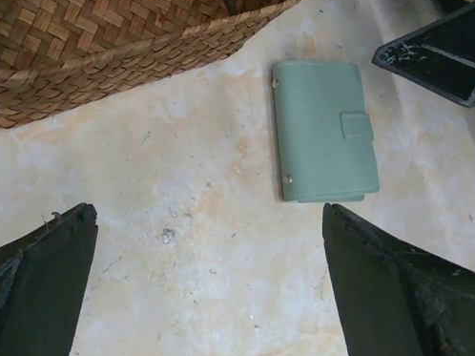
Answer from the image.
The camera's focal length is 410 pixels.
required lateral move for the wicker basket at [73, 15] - left
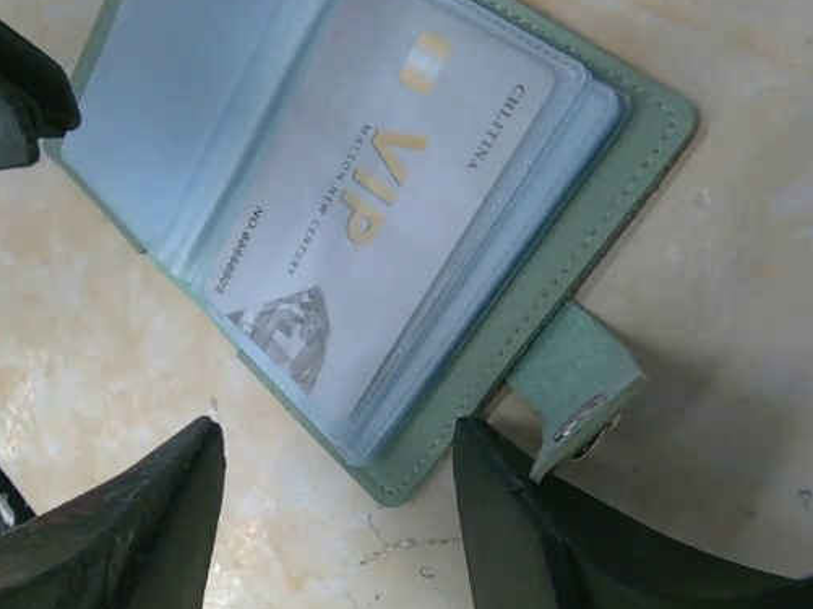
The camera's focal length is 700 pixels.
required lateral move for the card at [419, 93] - right
